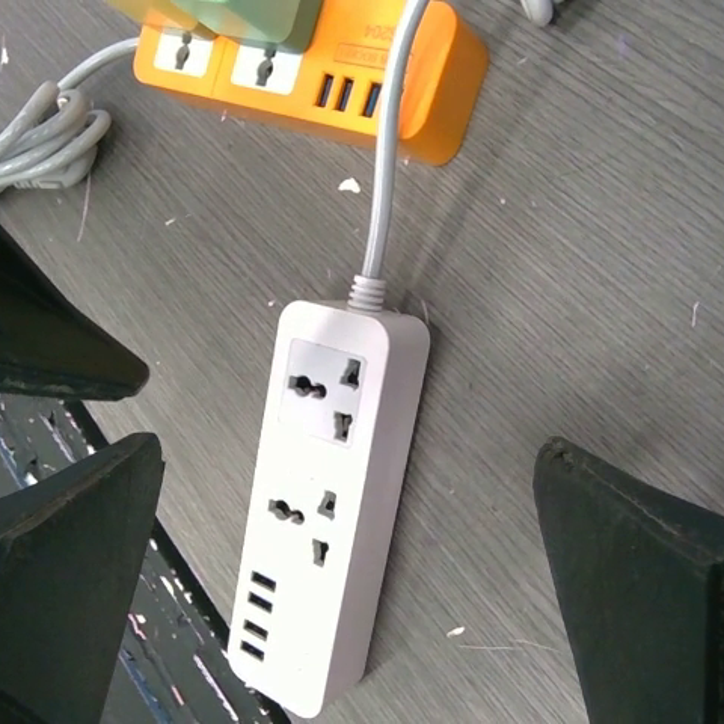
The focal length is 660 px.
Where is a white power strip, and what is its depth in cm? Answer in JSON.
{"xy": [347, 370], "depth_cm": 23.2}
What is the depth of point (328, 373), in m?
0.23
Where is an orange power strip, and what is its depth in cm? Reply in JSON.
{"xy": [312, 91], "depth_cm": 24.7}
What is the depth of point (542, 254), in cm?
23.4
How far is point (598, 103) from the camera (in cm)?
22.4
